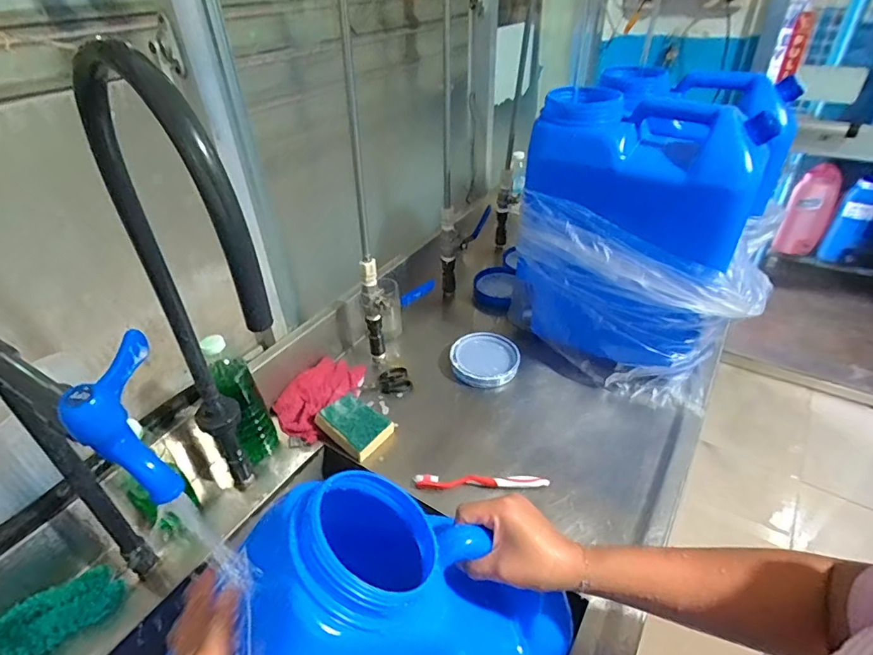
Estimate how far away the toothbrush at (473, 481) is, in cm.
67.9
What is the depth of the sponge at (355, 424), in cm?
74.6
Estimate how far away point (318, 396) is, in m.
0.794
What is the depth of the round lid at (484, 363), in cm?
86.8
